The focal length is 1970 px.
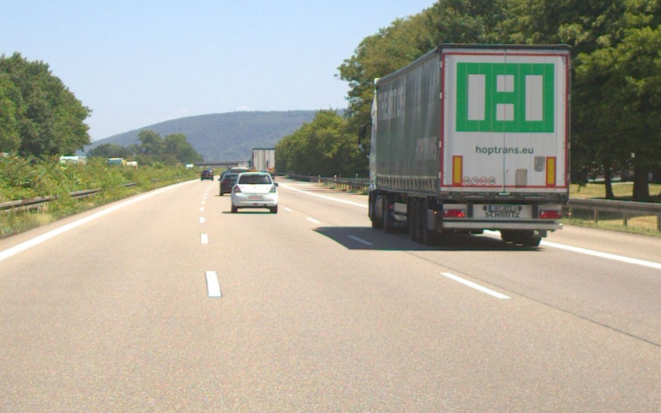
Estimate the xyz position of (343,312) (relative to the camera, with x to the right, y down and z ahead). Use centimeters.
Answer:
(14, 114, 2137)

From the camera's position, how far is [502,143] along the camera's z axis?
123 feet

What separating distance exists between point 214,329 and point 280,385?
15.7 feet

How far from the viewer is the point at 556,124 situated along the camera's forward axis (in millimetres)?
37530

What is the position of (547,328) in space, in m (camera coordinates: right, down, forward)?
(2.12, 1.19, 19.47)

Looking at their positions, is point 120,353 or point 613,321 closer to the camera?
point 120,353

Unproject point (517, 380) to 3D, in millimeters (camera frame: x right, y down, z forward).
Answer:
(1366, 1268, 14557)

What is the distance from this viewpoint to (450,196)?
39903 millimetres

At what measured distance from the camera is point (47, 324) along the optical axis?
63.5ft

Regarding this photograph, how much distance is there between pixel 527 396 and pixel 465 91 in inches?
927

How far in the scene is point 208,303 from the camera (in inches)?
886

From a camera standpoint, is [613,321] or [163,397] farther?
[613,321]

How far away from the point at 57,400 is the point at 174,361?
2.77 meters

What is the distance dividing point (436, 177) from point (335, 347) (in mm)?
24739

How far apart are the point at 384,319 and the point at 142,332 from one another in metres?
2.93

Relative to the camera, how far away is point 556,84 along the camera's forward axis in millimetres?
37554

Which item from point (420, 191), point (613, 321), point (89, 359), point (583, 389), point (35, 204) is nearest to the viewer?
point (583, 389)

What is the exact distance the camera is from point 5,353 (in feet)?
53.5

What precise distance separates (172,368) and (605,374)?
10.9 feet

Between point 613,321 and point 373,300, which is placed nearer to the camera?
point 613,321

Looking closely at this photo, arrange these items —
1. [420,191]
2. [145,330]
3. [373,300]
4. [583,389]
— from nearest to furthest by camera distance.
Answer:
1. [583,389]
2. [145,330]
3. [373,300]
4. [420,191]

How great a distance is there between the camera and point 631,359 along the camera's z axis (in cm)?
1622

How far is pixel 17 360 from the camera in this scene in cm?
1568
